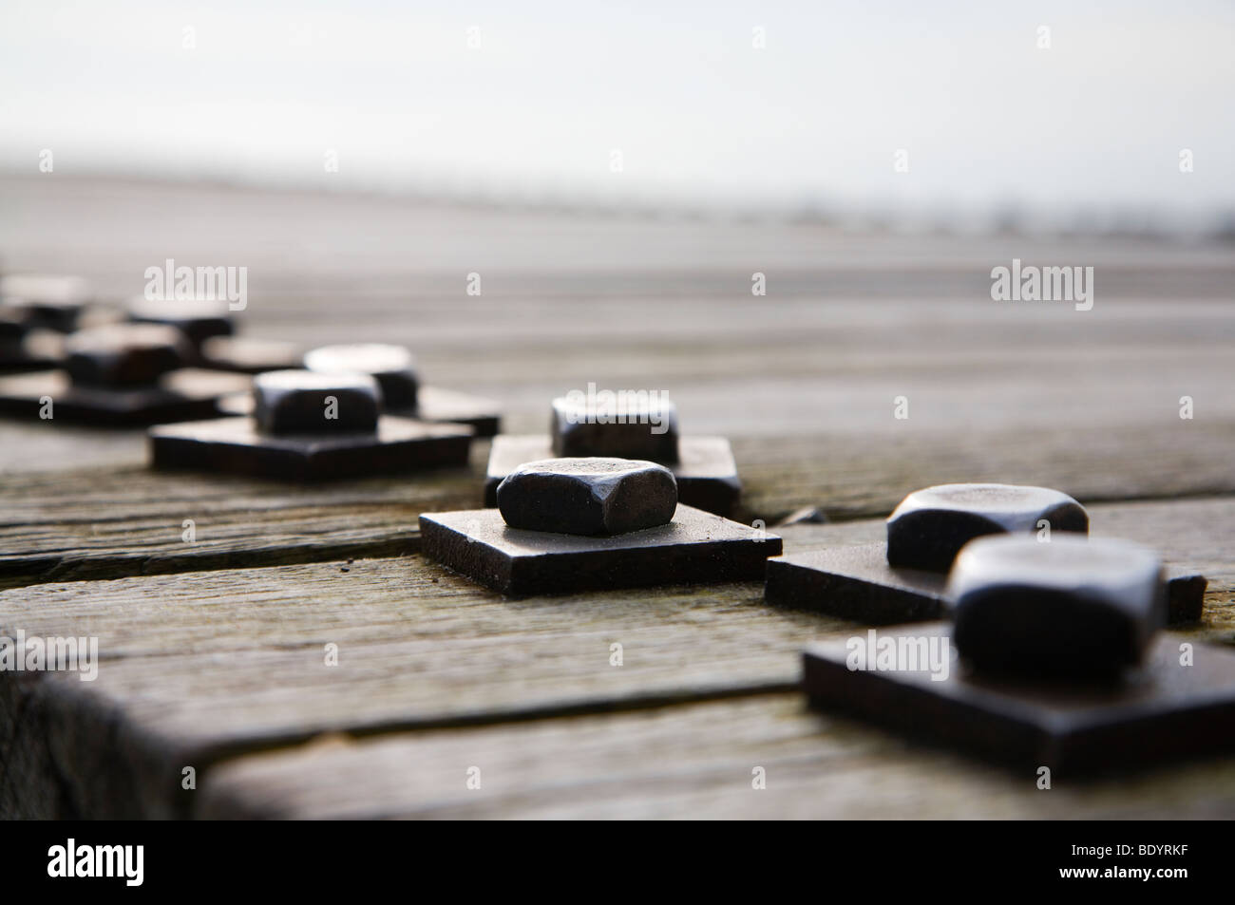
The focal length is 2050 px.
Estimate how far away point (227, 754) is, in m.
0.339
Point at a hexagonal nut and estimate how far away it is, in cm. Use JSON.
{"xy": [1056, 604], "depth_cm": 33.5}
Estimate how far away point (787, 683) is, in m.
0.370
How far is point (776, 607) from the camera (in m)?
0.419
